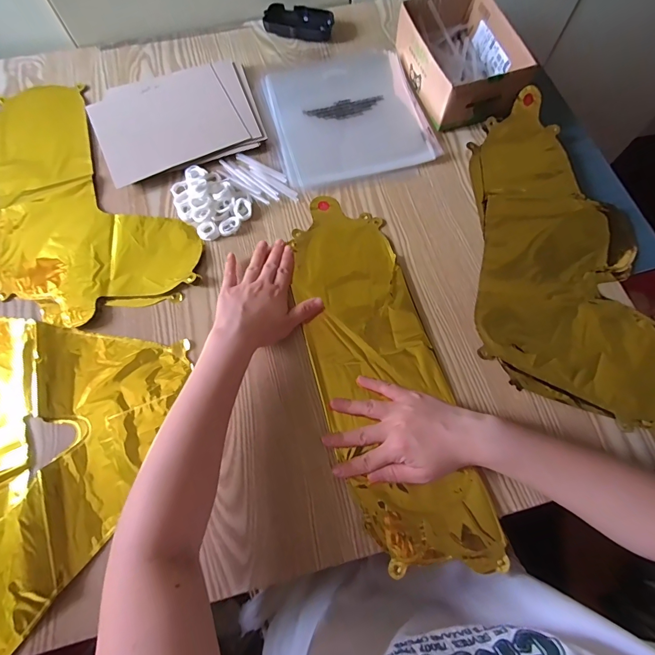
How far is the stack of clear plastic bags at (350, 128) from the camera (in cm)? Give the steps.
Edges: (277, 136), (417, 100)
Real size ≈ 21.1 cm
Size in the image = √((417 − 277)² + (136 − 100)²) = 145 px
Focal length ≈ 380 px
Depth = focal length × real size ÷ size in the image = 380 × 21.1 ÷ 145 = 55.3 cm
